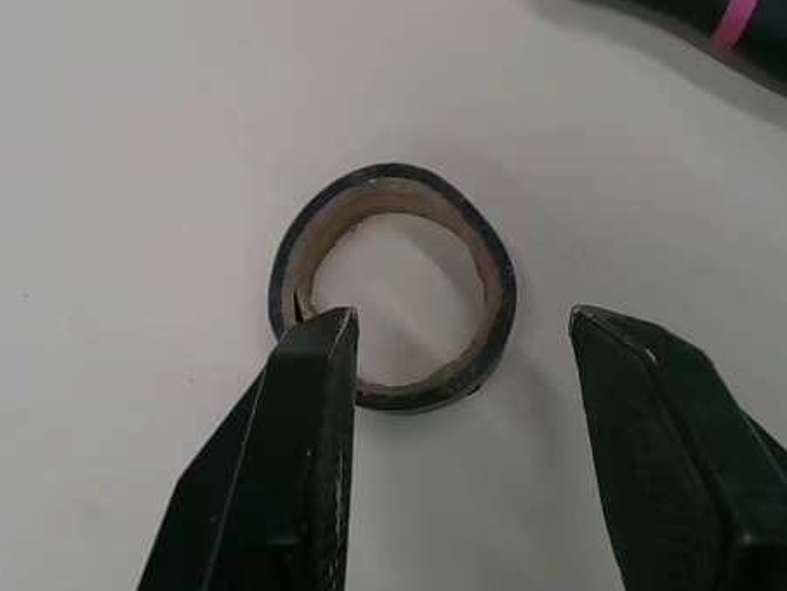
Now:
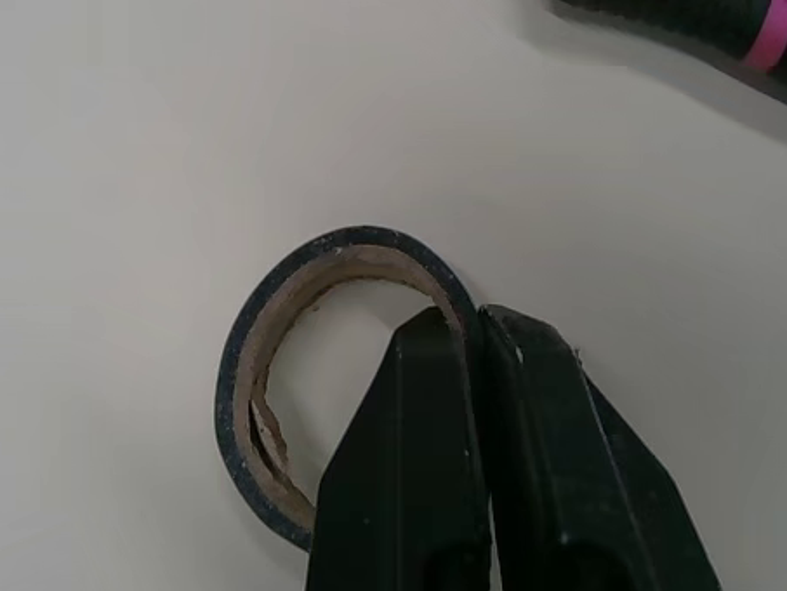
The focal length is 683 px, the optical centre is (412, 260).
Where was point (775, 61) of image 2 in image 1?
[736, 39]
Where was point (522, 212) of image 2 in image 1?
[520, 152]
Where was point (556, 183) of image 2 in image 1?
[551, 130]
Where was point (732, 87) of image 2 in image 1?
[702, 60]
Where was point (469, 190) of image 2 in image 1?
[479, 132]
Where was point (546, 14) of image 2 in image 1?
out of view
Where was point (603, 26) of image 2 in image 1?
[599, 5]
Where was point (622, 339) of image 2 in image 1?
[595, 256]
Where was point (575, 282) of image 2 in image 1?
[560, 209]
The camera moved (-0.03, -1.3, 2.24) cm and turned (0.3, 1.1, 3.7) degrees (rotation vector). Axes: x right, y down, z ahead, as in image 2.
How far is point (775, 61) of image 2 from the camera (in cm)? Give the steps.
In image 1: (736, 39)
Lens distortion: small
Corrected for the turn = (736, 39) rotated by (-0.3, -1.1, -3.7) degrees = (705, 25)
Disparity in x = 705 - 775 = -70 px
Pixels from centre = 705 - 412 = 293 px
Depth = (focal length * move right - pixels from centre * move ahead) / disparity = (683 * (-0.03) - 293 * 2.24) / (-70) = (-20.49 - 656.32) / (-70) = -676.81 / (-70) = 9.7 cm
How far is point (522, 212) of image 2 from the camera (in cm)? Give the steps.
In image 1: (520, 152)
Lens distortion: small
Corrected for the turn = (520, 152) rotated by (-0.3, -1.1, -3.7) degrees = (499, 150)
Disparity in y = 150 - 212 = -62 px
Pixels from centre = 150 - 260 = -110 px
Depth = (focal length * move down - pixels from centre * move ahead) / disparity = (683 * (-1.3) - (-110) * 2.24) / (-62) = (-887.9 - (-246.4)) / (-62) = -641.5 / (-62) = 10.3 cm
